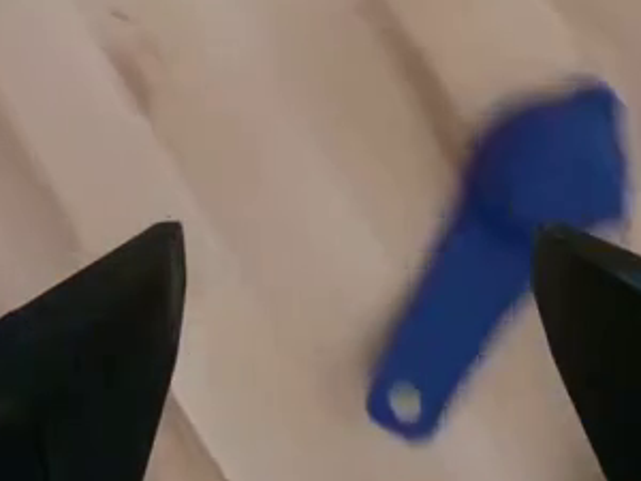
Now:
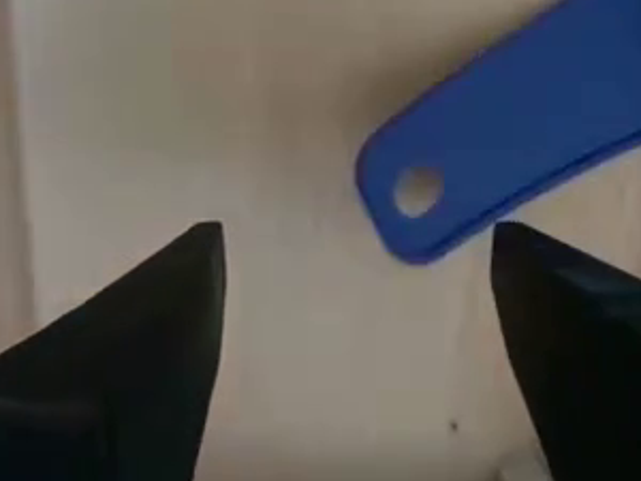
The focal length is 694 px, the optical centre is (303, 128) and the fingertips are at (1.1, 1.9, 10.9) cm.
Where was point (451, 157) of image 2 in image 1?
[420, 368]
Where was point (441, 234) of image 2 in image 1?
[430, 419]
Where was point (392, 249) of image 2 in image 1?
[405, 438]
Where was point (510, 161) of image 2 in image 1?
[450, 357]
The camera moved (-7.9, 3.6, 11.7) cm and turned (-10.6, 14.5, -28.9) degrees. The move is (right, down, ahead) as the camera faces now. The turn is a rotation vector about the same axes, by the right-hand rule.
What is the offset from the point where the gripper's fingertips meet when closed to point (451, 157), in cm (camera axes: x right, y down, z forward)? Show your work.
Same point in image 1: (420, 368)
Lens distortion: small
Without the rotation = (420, 368) rotated by (10.6, -14.5, 28.9) degrees = (154, 220)
Shift in x = 154 - 451 = -297 px
Pixels from centre = 154 - 303 = -149 px
Depth = (focal length · move right - pixels from centre · move ahead) / shift = (694 · (-7.9) - (-149) · 11.7) / (-297) = (-5482.6 - (-1743.3)) / (-297) = -3739.3 / (-297) = 12.6 cm
Right of the camera = (x - centre x) · depth / focal length = (451 - 303) · 12.6 / 694 = 2.7 cm
Down from the camera = (y - centre y) · depth / focal length = (157 - 128) · 12.6 / 694 = 0.5 cm
From the fingertips = (right, down, depth) - fingertips = (2.7, 0.5, 12.6) - (1.1, 1.9, 10.9) = (1.6, -1.4, 1.7) cm
Between the fingers? no
